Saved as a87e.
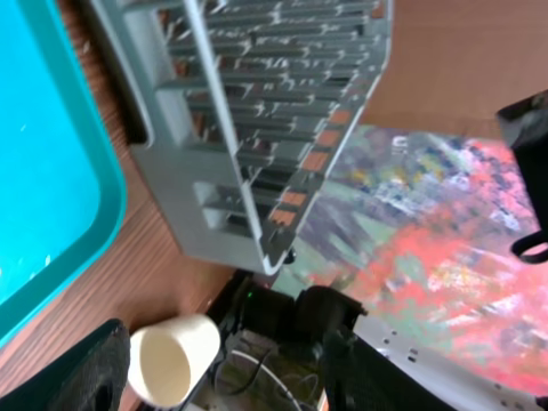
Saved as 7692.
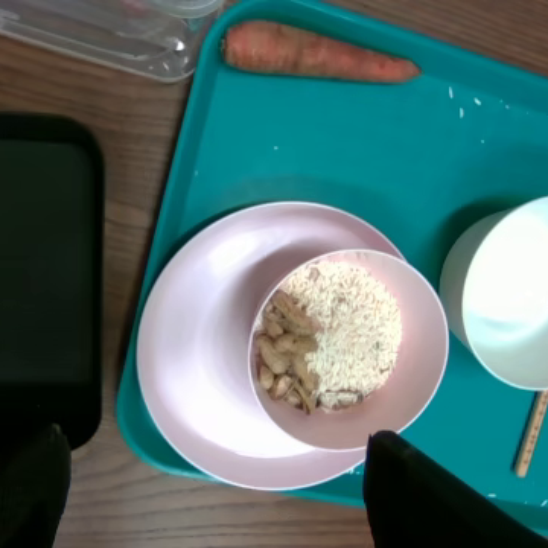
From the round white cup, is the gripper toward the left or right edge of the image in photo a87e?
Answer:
right
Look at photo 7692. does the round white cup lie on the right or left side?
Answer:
right
